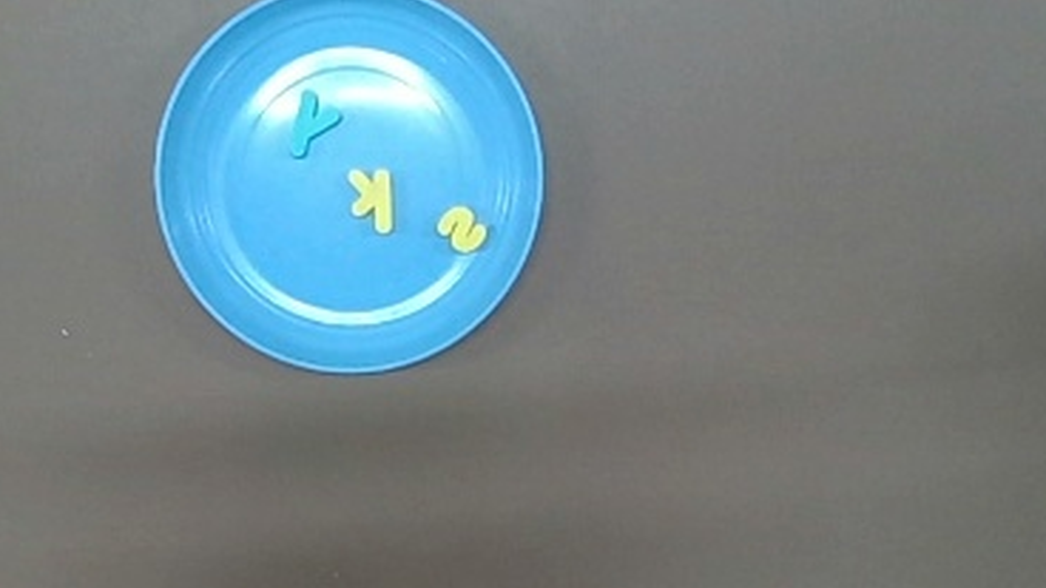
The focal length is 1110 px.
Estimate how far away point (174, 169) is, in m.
0.57
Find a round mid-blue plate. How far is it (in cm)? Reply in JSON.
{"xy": [348, 146], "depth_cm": 57.3}
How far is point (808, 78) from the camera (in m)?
0.57
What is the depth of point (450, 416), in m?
0.60
